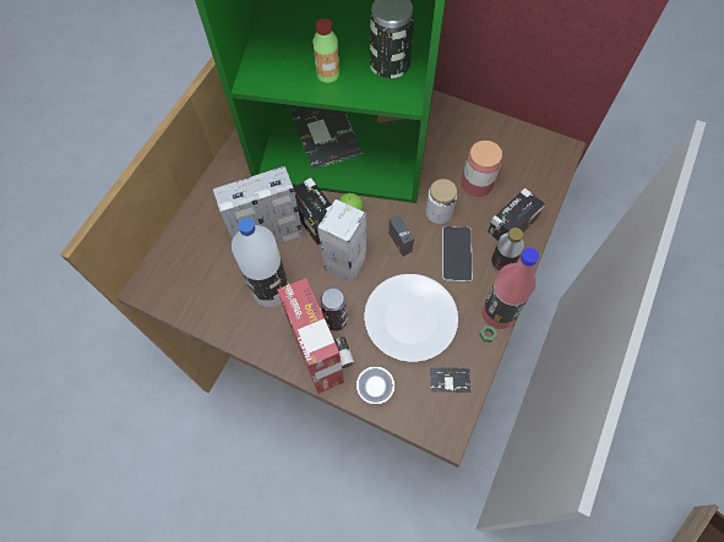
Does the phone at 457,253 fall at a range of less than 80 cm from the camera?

No.

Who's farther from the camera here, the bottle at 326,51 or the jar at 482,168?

The jar.

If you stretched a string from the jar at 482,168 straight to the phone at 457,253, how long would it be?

21 cm.

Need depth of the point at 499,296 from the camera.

122 cm.

